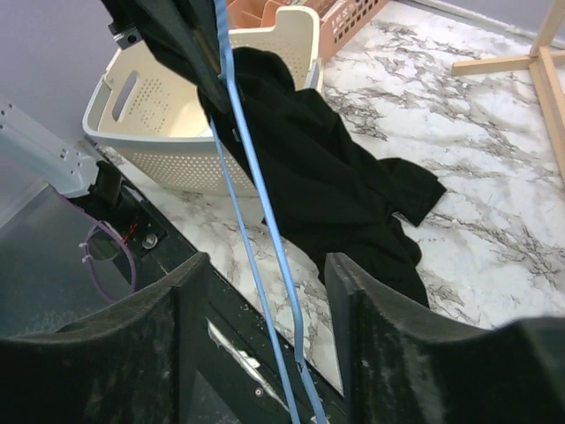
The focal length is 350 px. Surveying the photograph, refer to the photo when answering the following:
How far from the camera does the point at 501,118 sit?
23.65 inches

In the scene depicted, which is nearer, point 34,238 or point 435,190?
point 435,190

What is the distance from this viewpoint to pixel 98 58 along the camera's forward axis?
75.2 centimetres

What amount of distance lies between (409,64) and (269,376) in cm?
63.8

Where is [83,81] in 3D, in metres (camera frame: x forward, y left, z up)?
(0.760, 0.444, 0.292)

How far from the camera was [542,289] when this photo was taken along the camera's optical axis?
475 mm

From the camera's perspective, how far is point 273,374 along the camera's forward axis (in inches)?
20.14

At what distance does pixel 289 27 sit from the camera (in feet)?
1.91

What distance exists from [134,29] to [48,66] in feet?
2.04

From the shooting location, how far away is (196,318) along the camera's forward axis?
0.401ft

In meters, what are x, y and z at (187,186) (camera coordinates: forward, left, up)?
(0.653, 0.181, 0.050)

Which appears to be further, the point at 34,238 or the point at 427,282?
the point at 34,238

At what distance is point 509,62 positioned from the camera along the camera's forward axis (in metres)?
0.63

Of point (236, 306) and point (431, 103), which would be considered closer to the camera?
point (236, 306)

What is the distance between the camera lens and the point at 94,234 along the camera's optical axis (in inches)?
27.63

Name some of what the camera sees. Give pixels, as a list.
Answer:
- hanger (254, 167)
- t-shirt (327, 169)

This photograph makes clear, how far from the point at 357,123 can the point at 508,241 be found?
0.33 metres

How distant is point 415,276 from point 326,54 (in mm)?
510
